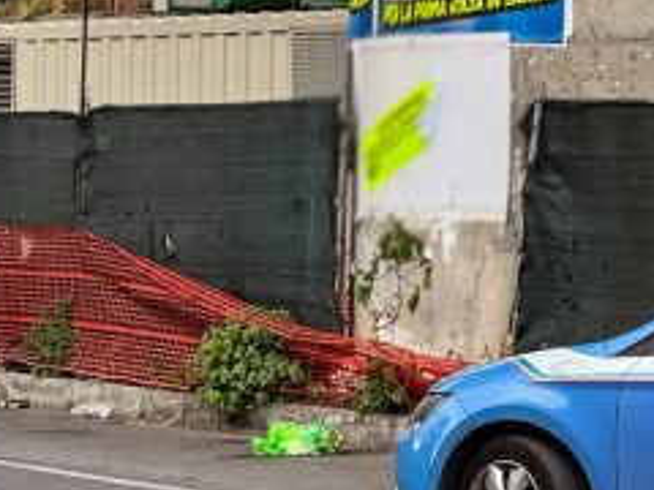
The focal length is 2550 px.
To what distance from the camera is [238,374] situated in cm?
1664

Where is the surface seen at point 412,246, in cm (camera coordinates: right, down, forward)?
(55, 1, 1637)

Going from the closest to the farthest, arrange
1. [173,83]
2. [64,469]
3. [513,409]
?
[513,409] < [64,469] < [173,83]

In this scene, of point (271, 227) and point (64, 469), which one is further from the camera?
point (271, 227)

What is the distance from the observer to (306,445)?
15534 mm

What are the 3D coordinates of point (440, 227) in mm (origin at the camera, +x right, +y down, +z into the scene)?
(723, -113, 16305)

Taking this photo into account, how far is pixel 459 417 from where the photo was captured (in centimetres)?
998

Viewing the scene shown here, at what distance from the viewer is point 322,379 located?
649 inches

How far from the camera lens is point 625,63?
15.9m

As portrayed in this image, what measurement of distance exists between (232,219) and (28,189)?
2312 millimetres

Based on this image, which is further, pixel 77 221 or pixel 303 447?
pixel 77 221

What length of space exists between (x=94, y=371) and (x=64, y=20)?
7482 millimetres

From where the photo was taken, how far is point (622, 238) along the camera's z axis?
605 inches

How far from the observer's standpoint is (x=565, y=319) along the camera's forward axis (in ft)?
51.6

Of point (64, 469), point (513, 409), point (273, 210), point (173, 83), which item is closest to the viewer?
point (513, 409)

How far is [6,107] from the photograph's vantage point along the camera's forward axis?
24508 millimetres

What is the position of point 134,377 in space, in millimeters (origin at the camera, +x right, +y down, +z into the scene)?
(-1332, 917, 17723)

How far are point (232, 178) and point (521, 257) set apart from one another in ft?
8.78

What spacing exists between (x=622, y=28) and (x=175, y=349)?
387 cm

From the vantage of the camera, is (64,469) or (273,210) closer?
(64,469)

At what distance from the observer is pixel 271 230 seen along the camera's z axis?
1739 centimetres

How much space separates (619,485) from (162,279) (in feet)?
28.0

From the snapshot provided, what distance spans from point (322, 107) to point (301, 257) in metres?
1.02
